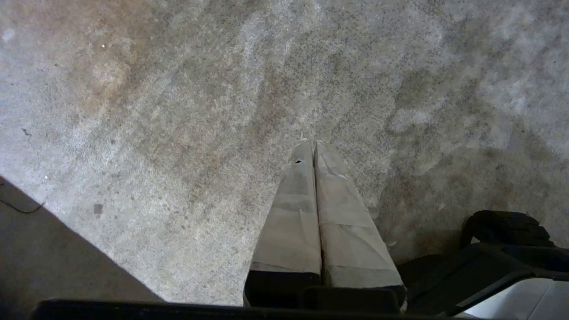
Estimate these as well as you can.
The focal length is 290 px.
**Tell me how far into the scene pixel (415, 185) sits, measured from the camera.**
528 mm.

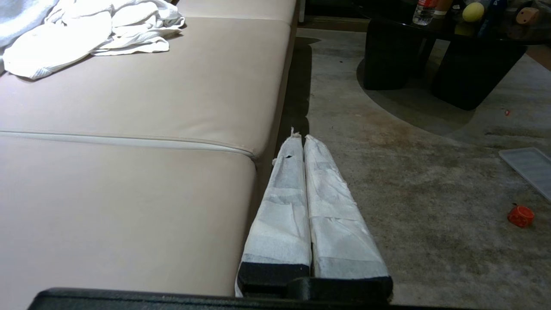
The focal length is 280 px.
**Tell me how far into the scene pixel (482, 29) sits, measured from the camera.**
1035 mm.

